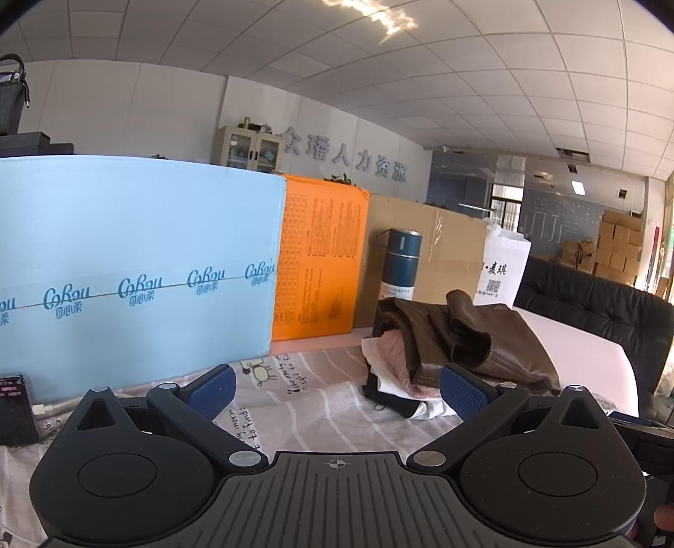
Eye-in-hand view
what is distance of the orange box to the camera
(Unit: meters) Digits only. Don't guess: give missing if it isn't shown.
0.554

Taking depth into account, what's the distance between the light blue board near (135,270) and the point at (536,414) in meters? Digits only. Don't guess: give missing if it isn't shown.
0.345

